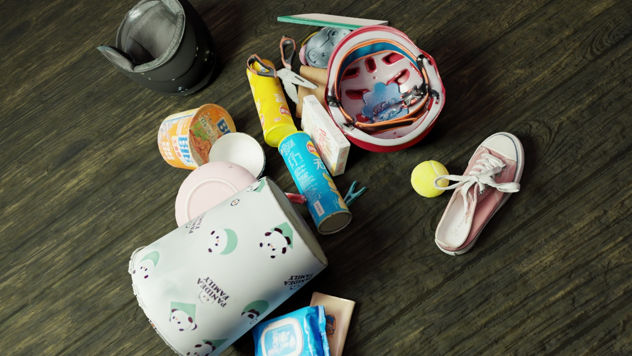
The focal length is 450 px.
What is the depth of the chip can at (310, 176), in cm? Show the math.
Edge pixels: (290, 134), (339, 231)
Actual span parallel to the image plane ≈ 21.2 cm
Span in the image = √((339 − 290)² + (231 − 134)²) = 109 px
Depth = focal length × actual span ÷ span in the image = 450 × 21.2 ÷ 109 = 87.5 cm
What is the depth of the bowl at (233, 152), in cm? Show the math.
Edge pixels: (211, 146), (265, 164)
Actual span parallel to the image plane ≈ 11.9 cm
Span in the image = √((265 − 211)² + (164 − 146)²) = 57 px
Depth = focal length × actual span ÷ span in the image = 450 × 11.9 ÷ 57 = 93.9 cm
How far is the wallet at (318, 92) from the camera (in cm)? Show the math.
Edge pixels: (304, 65), (300, 117)
Actual span parallel to the image plane ≈ 11.3 cm
Span in the image = √((304 − 300)² + (117 − 65)²) = 52 px
Depth = focal length × actual span ÷ span in the image = 450 × 11.3 ÷ 52 = 97.8 cm
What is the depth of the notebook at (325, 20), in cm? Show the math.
Edge pixels: (290, 15), (386, 25)
Actual span parallel to the image plane ≈ 22.1 cm
Span in the image = √((386 − 290)² + (25 − 15)²) = 97 px
Depth = focal length × actual span ÷ span in the image = 450 × 22.1 ÷ 97 = 102.5 cm
